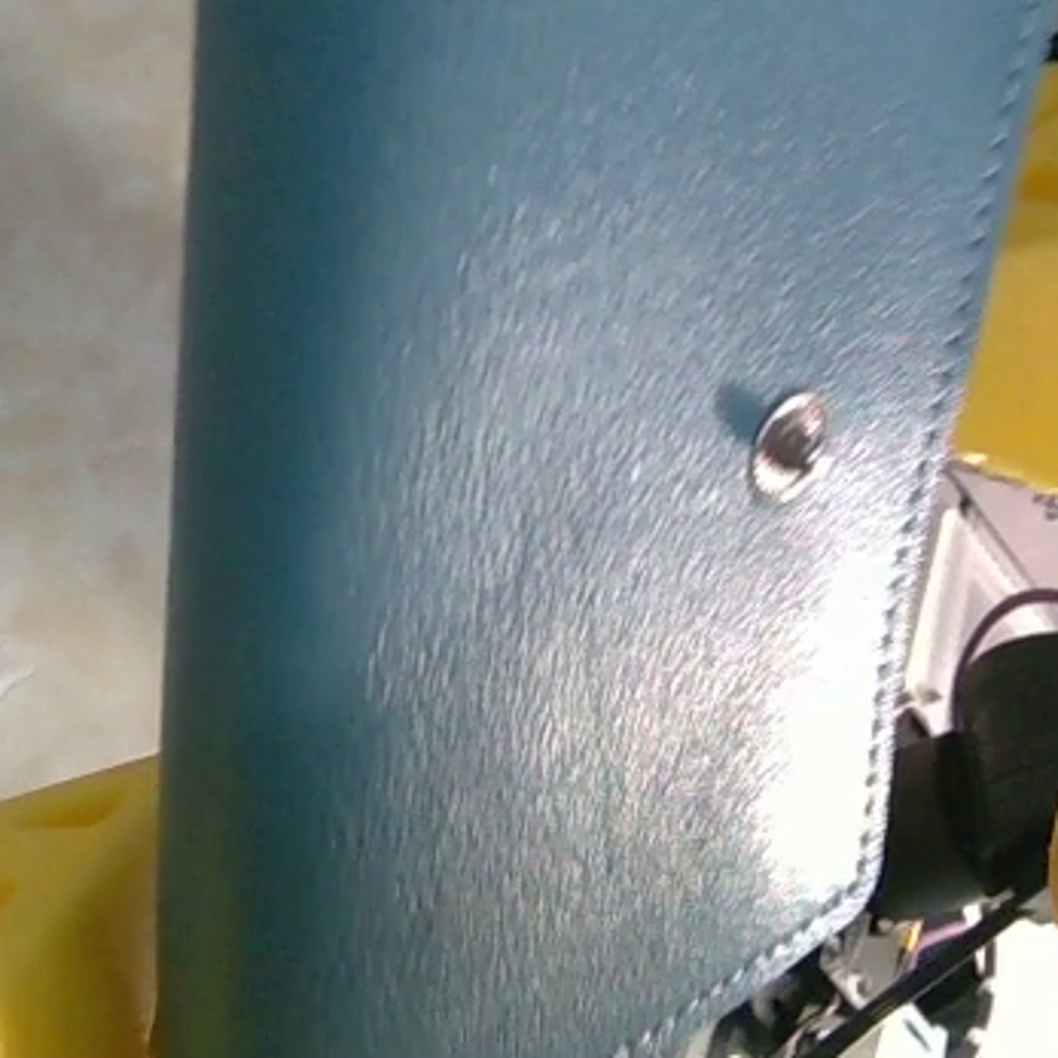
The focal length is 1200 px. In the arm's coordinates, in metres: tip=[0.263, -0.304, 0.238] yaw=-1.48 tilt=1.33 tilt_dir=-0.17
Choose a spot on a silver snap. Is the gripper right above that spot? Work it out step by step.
Silver snap: at (788, 455)
Going straight down, the gripper lands at: (651, 819)
Error right in the picture ≈ -0.015 m, ignoring height (the point only appears right of the landing spot because of the viewpoint)
Error up in the picture ≈ 0.012 m
Picture right, in the arm's axes = (cos(yaw), sin(yaw)) = (cos(-1.48), sin(-1.48)) = (0.091, -0.996)
Picture up, in the arm's axes = (-sin(yaw), cos(yaw)) = (0.996, 0.091)
Move = error right × picture right + error up × picture up = -0.015 × (0.091, -0.996) + 0.012 × (0.996, 0.091) = (0.011, 0.016) m
Target = tip + move = (0.263, -0.304) + (0.011, 0.016) = (0.274, -0.288) m
Length of the move = √(0.011² + 0.016²) = 0.019 m
Lined up (within 0.02 m)? 0.019 < 0.02, so yes
